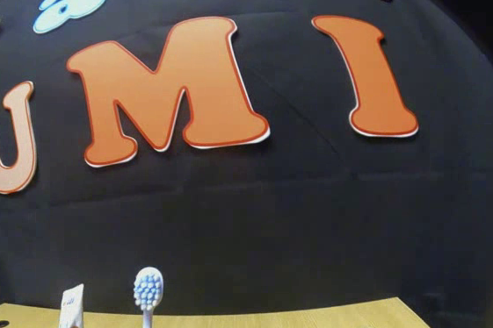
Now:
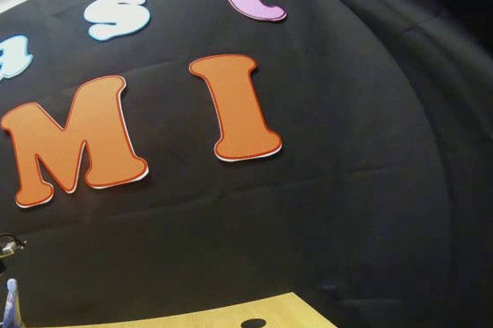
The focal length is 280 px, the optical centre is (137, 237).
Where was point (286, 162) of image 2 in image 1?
[419, 148]
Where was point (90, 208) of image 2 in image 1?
[187, 173]
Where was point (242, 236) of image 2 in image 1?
[365, 229]
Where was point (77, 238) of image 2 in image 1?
[167, 212]
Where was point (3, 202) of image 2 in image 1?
[68, 159]
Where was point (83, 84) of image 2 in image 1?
[179, 23]
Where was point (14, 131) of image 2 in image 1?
[85, 74]
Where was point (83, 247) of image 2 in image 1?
[172, 223]
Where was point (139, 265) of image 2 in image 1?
[242, 252]
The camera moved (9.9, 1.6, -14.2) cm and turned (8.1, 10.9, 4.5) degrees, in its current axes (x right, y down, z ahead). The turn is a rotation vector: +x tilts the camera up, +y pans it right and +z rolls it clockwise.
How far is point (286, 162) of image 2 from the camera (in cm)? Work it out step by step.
Match in image 1: (419, 148)
Lens distortion: too large to triangulate
Depth ≈ 54.6 cm
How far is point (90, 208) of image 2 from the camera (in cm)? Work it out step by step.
Match in image 1: (187, 173)
Lens distortion: too large to triangulate
Depth ≈ 65.6 cm
